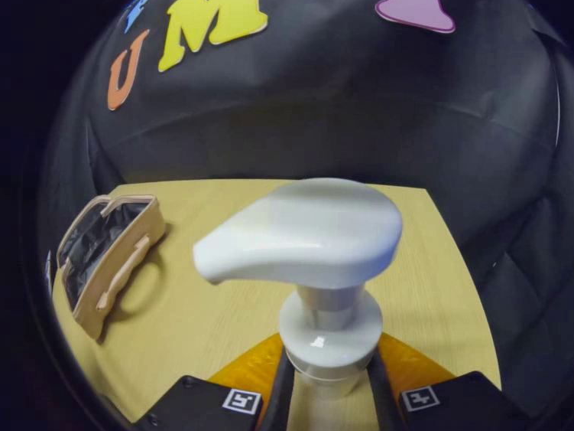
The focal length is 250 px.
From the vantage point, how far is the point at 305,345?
0.092 meters

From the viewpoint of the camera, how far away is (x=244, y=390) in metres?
0.078

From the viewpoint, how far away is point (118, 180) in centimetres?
69.1

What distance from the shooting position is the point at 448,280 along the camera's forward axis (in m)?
0.285

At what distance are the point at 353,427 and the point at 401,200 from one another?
461 mm

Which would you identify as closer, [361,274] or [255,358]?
[361,274]

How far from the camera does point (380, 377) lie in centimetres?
8.1

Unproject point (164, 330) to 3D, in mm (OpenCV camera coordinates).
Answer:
(-165, 158, 263)

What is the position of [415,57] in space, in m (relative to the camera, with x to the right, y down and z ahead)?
(0.244, -0.391, 0.379)

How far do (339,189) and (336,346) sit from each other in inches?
2.81

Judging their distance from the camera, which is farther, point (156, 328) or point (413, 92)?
point (413, 92)

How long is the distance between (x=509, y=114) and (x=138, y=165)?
1.013 meters

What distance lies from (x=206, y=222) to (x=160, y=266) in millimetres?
131

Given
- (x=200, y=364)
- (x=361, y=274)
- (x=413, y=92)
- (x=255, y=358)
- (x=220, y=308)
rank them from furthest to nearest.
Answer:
(x=413, y=92)
(x=220, y=308)
(x=200, y=364)
(x=255, y=358)
(x=361, y=274)

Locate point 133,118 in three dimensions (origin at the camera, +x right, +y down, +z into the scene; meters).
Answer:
(-0.444, -0.319, 0.559)

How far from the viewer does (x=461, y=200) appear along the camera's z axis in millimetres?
549

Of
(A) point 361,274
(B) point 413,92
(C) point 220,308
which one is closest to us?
(A) point 361,274

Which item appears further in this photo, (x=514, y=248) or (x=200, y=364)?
(x=514, y=248)

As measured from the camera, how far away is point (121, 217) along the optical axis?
1.413ft

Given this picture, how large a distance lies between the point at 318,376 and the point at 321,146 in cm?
53.2

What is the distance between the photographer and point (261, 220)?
7.3 centimetres

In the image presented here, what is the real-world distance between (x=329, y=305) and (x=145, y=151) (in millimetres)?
738

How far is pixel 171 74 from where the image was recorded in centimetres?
50.3
